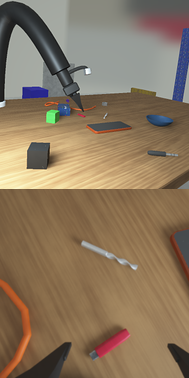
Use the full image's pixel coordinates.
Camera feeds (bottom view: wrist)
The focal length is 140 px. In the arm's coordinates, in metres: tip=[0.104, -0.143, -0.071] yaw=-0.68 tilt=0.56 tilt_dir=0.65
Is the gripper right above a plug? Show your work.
Plug: pixel (109, 344)
Where the gripper would land: (115, 342)
Error right in the image ≈ -0.006 m
Error up in the image ≈ -0.004 m
Image right, in the arm's axes = (cos(yaw), sin(yaw)) = (cos(-0.68), sin(-0.68)) = (0.778, -0.629)
Image up, in the arm's axes = (-sin(yaw), cos(yaw)) = (0.629, 0.778)
Move = error right × image right + error up × image up = -0.006 × (0.778, -0.629) + (-0.004) × (0.629, 0.778) = (-0.007, 0.001) m
New position = tip + move = (0.104, -0.143) + (-0.007, 0.001) = (0.097, -0.142) m
Distance to move = √((-0.007)² + 0.001²) = 0.007 m
Lined up (within 0.02 m)? 0.007 < 0.02, so yes
